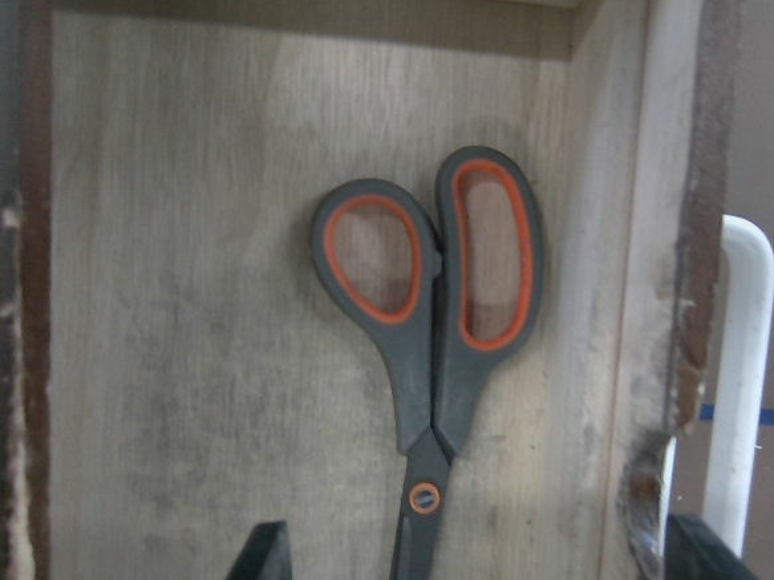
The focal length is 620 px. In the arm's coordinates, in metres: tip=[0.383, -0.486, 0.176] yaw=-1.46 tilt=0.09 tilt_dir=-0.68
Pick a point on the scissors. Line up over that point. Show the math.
Scissors: at (438, 359)
Spot straight below the gripper: (454, 474)
Offset right in the picture ≈ -0.005 m
Offset up in the picture ≈ 0.041 m
Picture right, in the arm's axes = (cos(yaw), sin(yaw)) = (cos(-1.46), sin(-1.46)) = (0.111, -0.994)
Picture up, in the arm's axes = (-sin(yaw), cos(yaw)) = (0.994, 0.111)
Move = offset right × picture right + offset up × picture up = -0.005 × (0.111, -0.994) + 0.041 × (0.994, 0.111) = (0.040, 0.010) m
Target = tip + move = (0.383, -0.486) + (0.040, 0.010) = (0.423, -0.476) m
Length of the move = √(0.040² + 0.010²) = 0.041 m
Lined up to begin with (within 0.02 m)? 0.041 ≥ 0.02, so no
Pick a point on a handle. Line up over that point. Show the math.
Handle: at (467, 359)
Spot straight below the gripper: (454, 474)
Offset right in the picture ≈ 0.005 m
Offset up in the picture ≈ 0.041 m
Picture right, in the arm's axes = (cos(yaw), sin(yaw)) = (cos(-1.46), sin(-1.46)) = (0.111, -0.994)
Picture up, in the arm's axes = (-sin(yaw), cos(yaw)) = (0.994, 0.111)
Move = offset right × picture right + offset up × picture up = 0.005 × (0.111, -0.994) + 0.041 × (0.994, 0.111) = (0.041, 0.000) m
Target = tip + move = (0.383, -0.486) + (0.041, 0.000) = (0.424, -0.486) m
Length of the move = √(0.041² + 0.000²) = 0.041 m
Lined up to begin with (within 0.02 m)? 0.041 ≥ 0.02, so no
